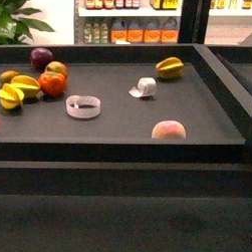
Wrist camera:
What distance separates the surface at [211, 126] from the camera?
About 111.0 centimetres
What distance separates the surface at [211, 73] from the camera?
About 131.9 centimetres
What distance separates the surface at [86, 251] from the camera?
About 68.4 centimetres
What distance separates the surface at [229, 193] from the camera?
About 84.7 centimetres
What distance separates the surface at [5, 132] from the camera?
About 102.0 centimetres
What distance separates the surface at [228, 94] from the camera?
About 117.7 centimetres
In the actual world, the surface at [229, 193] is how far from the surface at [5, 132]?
About 56.2 centimetres
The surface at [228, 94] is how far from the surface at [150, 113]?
About 22.2 centimetres
